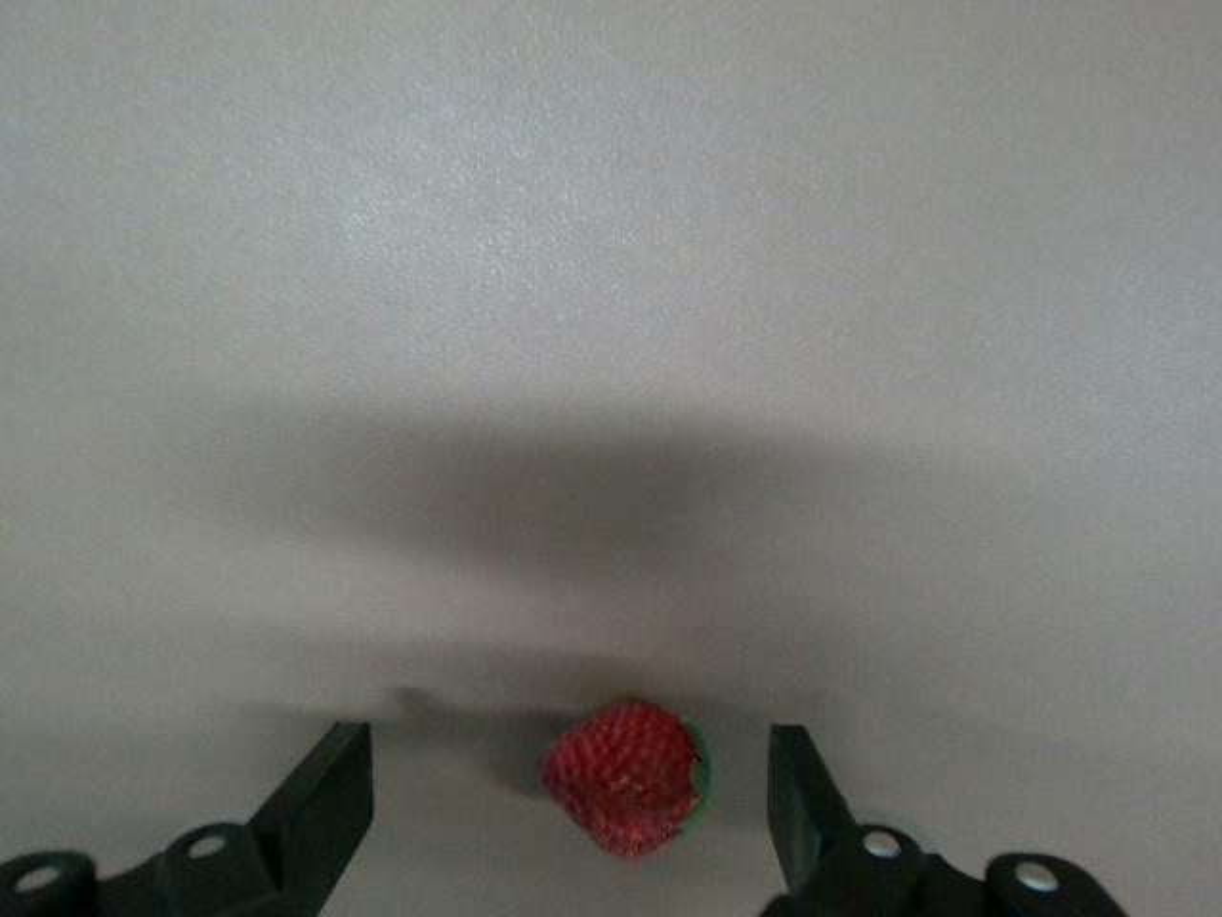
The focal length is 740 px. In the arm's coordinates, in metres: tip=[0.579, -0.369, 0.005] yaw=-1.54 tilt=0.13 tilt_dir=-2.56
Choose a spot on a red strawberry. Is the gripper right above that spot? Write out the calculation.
Red strawberry: at (625, 772)
Where the gripper would land: (570, 746)
Error right in the picture: about 0.012 m
Error up in the picture: about 0.000 m
Picture right, in the arm's axes = (cos(yaw), sin(yaw)) = (cos(-1.54), sin(-1.54)) = (0.031, -1.000)
Picture up, in the arm's axes = (-sin(yaw), cos(yaw)) = (1.000, 0.031)
Move = error right * picture right + error up * picture up = 0.012 * (0.031, -1.000) + 0.000 * (1.000, 0.031) = (0.000, -0.012) m
Target = tip + move = (0.579, -0.369) + (0.000, -0.012) = (0.579, -0.381) m
Length of the move = sqrt(0.000^2 + (-0.012)^2) = 0.012 m
Lined up (within 0.02 m)? 0.012 < 0.02, so yes
